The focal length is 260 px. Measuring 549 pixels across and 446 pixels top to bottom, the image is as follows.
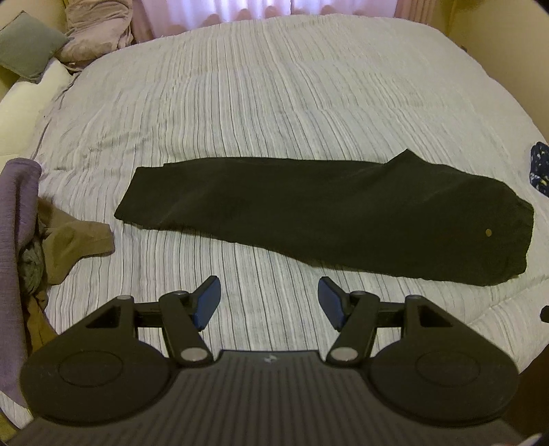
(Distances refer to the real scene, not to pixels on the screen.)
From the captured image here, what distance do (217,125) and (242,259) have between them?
1.007 ft

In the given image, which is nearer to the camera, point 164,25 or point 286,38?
point 286,38

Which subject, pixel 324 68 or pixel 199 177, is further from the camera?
pixel 324 68

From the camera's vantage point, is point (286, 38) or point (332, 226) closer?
point (332, 226)

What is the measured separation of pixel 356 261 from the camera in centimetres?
36.5

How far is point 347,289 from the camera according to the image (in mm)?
349

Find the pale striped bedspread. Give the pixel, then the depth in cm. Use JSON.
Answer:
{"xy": [274, 102], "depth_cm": 54.5}

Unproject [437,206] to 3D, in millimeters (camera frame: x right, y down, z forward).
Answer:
(299, -30, 404)

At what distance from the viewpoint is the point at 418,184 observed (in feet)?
1.412

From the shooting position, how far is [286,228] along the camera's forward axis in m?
0.395

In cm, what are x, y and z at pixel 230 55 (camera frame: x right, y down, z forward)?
(-14.0, -52.0, 66.5)

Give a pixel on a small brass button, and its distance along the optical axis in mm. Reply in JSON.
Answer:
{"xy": [488, 232], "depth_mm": 365}

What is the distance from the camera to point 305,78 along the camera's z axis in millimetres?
594

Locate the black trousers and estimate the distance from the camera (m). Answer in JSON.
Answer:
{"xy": [326, 213], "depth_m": 0.406}

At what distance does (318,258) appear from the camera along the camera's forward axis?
37.0 cm

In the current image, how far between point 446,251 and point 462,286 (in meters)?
0.066

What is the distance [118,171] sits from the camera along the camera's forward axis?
454 mm

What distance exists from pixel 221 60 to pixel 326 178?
52.9 centimetres

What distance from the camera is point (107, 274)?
13.73 inches

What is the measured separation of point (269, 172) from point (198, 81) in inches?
15.08
